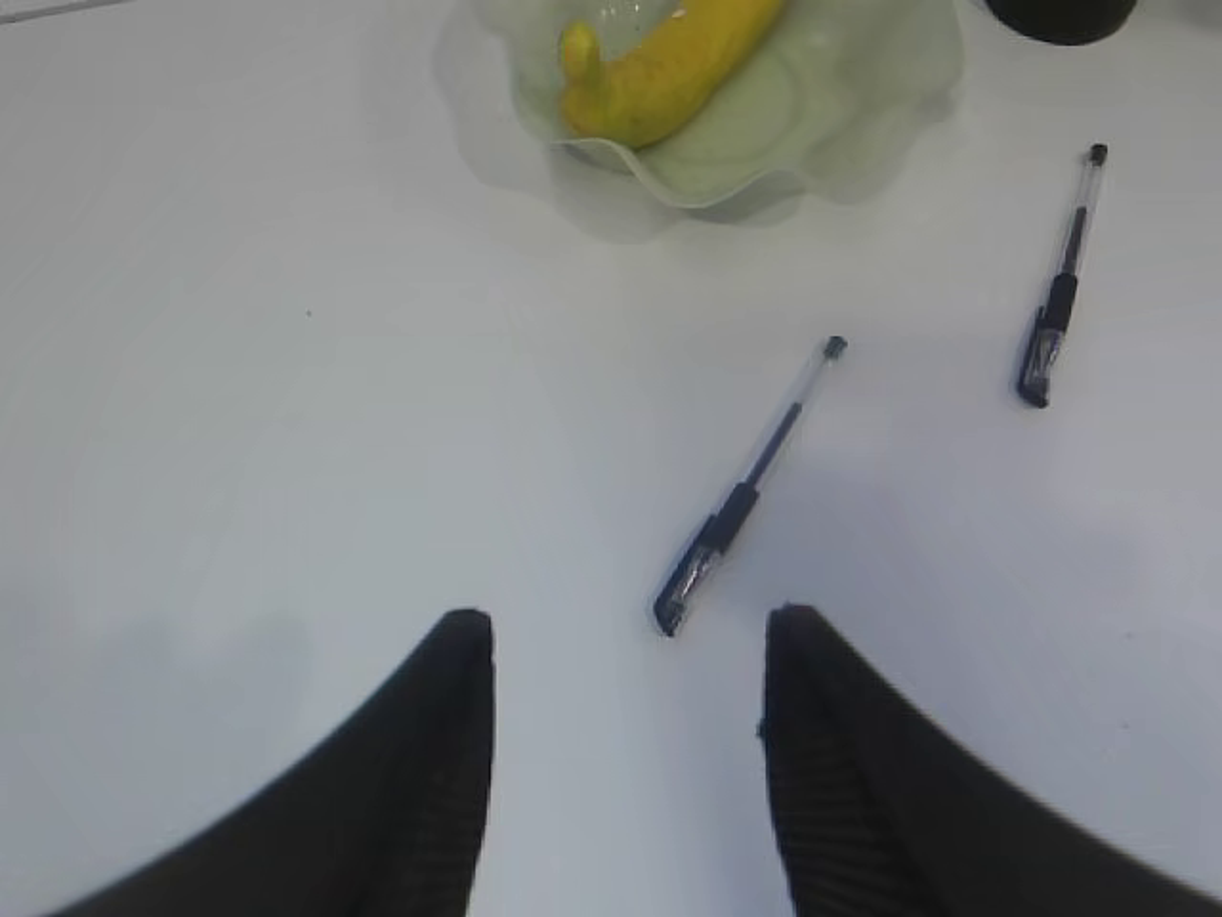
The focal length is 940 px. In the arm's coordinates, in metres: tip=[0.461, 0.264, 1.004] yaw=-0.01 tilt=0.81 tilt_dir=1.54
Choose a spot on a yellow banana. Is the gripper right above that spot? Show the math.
Yellow banana: at (634, 100)
Going straight down, the gripper lands at: (606, 803)
Error right in the image ~ 0.008 m
Error up in the image ~ 0.284 m
Image right, in the arm's axes = (cos(yaw), sin(yaw)) = (cos(-0.01), sin(-0.01)) = (1.000, -0.010)
Image up, in the arm's axes = (-sin(yaw), cos(yaw)) = (0.010, 1.000)
Move = error right * image right + error up * image up = 0.008 * (1.000, -0.010) + 0.284 * (0.010, 1.000) = (0.011, 0.284) m
Goal = tip + move = (0.461, 0.264) + (0.011, 0.284) = (0.472, 0.548) m
Length of the move = sqrt(0.011**2 + 0.284**2) = 0.284 m
Lined up (within 0.02 m)? 0.284 >= 0.02, so no
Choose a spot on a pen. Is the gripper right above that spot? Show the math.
Pen: at (711, 545)
Going straight down, the gripper lands at: (606, 803)
Error right in the image ~ 0.039 m
Error up in the image ~ 0.092 m
Image right, in the arm's axes = (cos(yaw), sin(yaw)) = (cos(-0.01), sin(-0.01)) = (1.000, -0.010)
Image up, in the arm's axes = (-sin(yaw), cos(yaw)) = (0.010, 1.000)
Move = error right * image right + error up * image up = 0.039 * (1.000, -0.010) + 0.092 * (0.010, 1.000) = (0.040, 0.092) m
Goal = tip + move = (0.461, 0.264) + (0.040, 0.092) = (0.501, 0.356) m
Length of the move = sqrt(0.040**2 + 0.092**2) = 0.100 m
Lined up (within 0.02 m)? 0.100 >= 0.02, so no
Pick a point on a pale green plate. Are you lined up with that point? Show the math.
Pale green plate: at (825, 106)
Going straight down, the gripper lands at: (606, 803)
Error right in the image ~ 0.104 m
Error up in the image ~ 0.322 m
Image right, in the arm's axes = (cos(yaw), sin(yaw)) = (cos(-0.01), sin(-0.01)) = (1.000, -0.010)
Image up, in the arm's axes = (-sin(yaw), cos(yaw)) = (0.010, 1.000)
Move = error right * image right + error up * image up = 0.104 * (1.000, -0.010) + 0.322 * (0.010, 1.000) = (0.107, 0.321) m
Goal = tip + move = (0.461, 0.264) + (0.107, 0.321) = (0.568, 0.585) m
Length of the move = sqrt(0.107**2 + 0.321**2) = 0.338 m
Lined up (within 0.02 m)? 0.338 >= 0.02, so no
